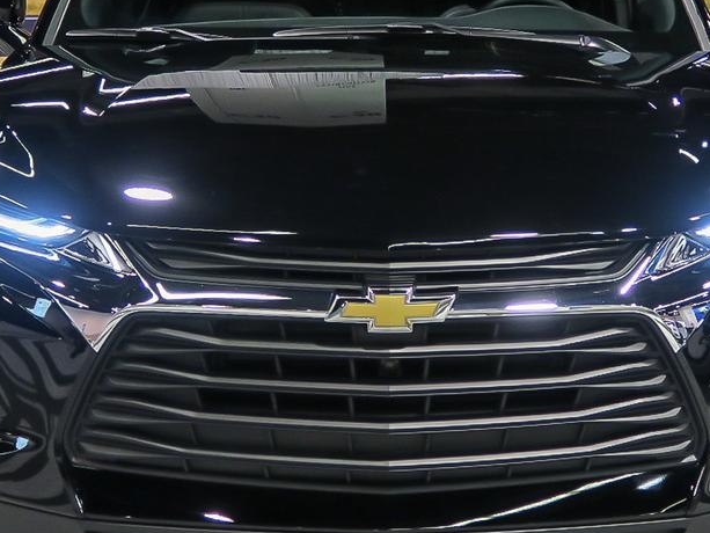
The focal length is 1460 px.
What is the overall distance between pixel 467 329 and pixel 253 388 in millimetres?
319

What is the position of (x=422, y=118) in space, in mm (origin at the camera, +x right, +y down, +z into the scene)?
(111, -244, 2396)

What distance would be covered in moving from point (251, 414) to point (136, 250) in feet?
0.95

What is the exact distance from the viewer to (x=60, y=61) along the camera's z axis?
9.31 ft

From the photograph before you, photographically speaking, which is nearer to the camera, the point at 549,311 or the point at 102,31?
the point at 549,311

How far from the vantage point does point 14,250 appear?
2.20 m

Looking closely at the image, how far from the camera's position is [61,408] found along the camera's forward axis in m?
2.14

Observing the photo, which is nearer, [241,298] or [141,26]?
[241,298]

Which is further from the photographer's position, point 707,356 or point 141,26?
point 141,26

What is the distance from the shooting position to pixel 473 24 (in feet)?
10.4

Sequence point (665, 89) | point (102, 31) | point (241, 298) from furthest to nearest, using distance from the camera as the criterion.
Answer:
point (102, 31), point (665, 89), point (241, 298)

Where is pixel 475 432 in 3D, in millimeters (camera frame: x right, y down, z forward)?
(176, 243, 2128)

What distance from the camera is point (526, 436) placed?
84.2 inches

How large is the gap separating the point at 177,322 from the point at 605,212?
650 mm

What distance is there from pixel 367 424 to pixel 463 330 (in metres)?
0.19

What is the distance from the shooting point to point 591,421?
6.94 ft

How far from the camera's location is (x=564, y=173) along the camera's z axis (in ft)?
7.34

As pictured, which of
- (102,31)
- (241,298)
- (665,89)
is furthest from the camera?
(102,31)

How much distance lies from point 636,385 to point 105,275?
790 mm

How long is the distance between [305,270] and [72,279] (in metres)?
0.34

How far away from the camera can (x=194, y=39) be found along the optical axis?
9.81ft

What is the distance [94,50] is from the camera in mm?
2952

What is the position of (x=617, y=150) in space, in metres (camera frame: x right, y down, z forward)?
(0.42, -0.19, 2.31)
